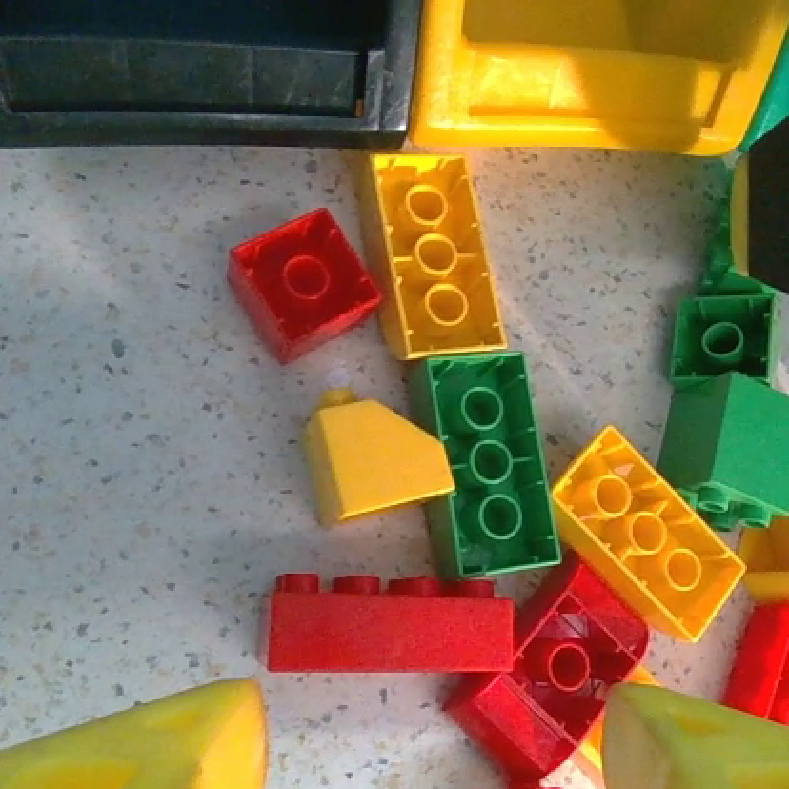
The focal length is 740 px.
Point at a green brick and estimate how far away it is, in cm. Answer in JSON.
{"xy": [492, 526], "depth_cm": 21.7}
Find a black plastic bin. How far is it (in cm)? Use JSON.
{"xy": [27, 69], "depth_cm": 17.9}
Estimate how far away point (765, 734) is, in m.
0.07
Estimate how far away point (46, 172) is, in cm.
21.4
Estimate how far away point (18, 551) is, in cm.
19.3
